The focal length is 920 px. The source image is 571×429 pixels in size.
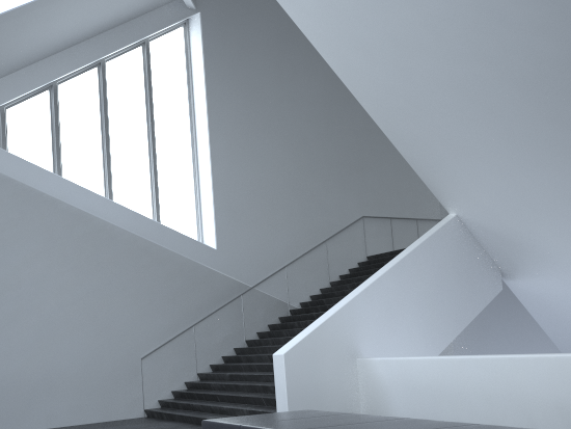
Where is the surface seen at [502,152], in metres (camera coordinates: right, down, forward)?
(3.41, -0.98, 14.95)

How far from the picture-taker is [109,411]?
19.2 m

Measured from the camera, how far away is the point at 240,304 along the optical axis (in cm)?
2207

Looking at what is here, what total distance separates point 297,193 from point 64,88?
6728 millimetres

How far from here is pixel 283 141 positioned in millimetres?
23880

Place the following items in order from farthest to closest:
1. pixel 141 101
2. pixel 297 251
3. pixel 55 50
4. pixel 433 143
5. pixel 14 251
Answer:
pixel 297 251 > pixel 141 101 > pixel 55 50 > pixel 14 251 > pixel 433 143

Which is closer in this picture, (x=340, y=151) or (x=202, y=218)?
(x=202, y=218)

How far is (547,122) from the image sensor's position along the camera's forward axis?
43.6ft

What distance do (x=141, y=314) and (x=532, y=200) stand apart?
8776 millimetres

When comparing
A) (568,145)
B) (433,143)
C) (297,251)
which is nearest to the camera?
(568,145)

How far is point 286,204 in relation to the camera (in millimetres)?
23593

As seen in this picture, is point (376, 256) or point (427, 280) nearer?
point (427, 280)

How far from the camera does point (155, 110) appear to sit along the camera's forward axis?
21983 mm

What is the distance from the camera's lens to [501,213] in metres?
17.1

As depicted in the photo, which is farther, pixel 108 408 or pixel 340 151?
pixel 340 151

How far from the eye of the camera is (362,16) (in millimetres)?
13998

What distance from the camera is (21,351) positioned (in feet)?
59.2

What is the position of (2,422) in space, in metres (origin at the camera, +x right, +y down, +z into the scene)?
(-5.53, 4.07, 17.53)

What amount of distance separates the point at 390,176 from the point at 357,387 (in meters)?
12.1

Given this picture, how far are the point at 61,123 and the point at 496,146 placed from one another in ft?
32.3

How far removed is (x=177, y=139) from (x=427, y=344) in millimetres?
8494

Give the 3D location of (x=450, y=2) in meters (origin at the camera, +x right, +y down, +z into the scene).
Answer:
(2.11, -2.73, 12.22)

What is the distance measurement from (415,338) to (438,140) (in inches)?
140
